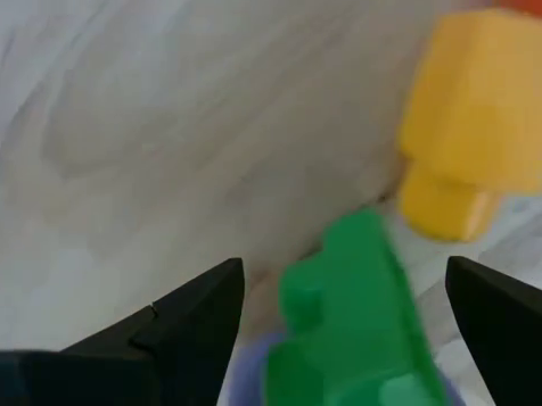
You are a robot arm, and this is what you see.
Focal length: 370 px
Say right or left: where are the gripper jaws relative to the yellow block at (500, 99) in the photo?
left
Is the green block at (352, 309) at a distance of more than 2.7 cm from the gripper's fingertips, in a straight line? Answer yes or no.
no
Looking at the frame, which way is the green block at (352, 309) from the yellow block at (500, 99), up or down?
down
